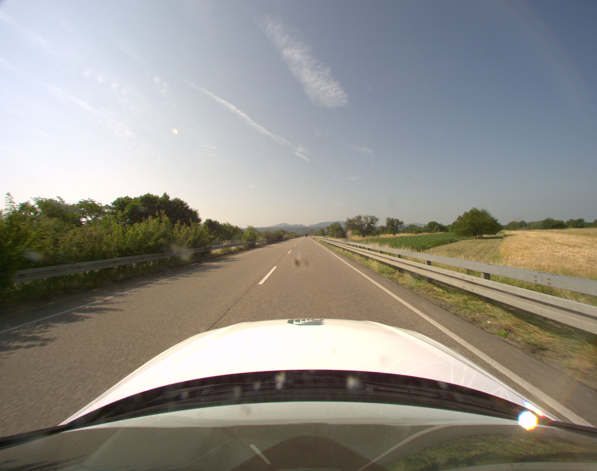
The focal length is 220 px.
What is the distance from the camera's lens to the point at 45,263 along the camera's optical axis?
19.8 feet

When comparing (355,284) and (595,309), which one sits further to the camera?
(355,284)

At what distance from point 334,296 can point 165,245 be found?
8.68 metres

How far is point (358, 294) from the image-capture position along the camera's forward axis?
5655 millimetres

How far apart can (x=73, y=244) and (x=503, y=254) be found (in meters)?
25.7

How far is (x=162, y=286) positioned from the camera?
7011mm

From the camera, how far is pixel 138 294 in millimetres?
6079

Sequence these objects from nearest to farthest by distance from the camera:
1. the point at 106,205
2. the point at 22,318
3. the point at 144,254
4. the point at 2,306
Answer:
the point at 22,318 < the point at 2,306 < the point at 144,254 < the point at 106,205

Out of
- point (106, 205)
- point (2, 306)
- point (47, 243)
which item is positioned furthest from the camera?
point (106, 205)

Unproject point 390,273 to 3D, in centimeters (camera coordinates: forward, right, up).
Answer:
(886, 347, -155)

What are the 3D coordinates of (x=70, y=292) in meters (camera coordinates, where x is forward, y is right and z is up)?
(6.48, -6.74, -1.67)

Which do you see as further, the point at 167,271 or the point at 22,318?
the point at 167,271

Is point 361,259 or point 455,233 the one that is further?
point 455,233

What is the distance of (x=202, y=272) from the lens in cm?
964

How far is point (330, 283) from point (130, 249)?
26.1 feet

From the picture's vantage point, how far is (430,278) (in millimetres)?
6330

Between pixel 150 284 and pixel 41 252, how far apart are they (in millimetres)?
2617

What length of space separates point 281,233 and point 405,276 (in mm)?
55353

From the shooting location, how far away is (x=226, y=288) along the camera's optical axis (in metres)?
6.54

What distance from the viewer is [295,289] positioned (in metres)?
6.35

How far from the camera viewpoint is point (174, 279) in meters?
8.10

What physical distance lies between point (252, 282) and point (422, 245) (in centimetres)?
3499

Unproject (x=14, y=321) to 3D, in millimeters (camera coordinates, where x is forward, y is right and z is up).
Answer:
(4159, -5372, -1614)
